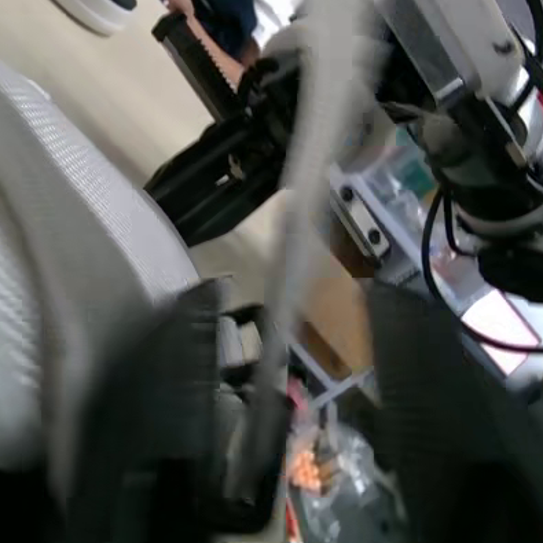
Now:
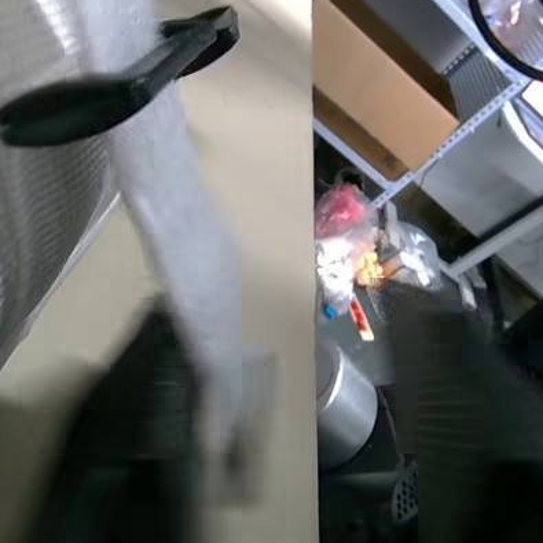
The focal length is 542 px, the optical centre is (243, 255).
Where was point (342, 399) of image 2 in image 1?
out of view
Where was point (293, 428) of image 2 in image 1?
out of view
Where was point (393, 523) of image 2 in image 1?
out of view
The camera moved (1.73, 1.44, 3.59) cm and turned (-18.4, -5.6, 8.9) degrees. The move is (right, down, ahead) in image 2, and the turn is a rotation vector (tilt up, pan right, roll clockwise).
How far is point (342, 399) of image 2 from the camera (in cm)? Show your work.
Same point in image 1: out of view, so can't triangulate
Depth ≈ 31.8 cm
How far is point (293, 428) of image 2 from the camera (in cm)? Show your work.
Same point in image 1: out of view, so can't triangulate
Depth ≈ 13.2 cm
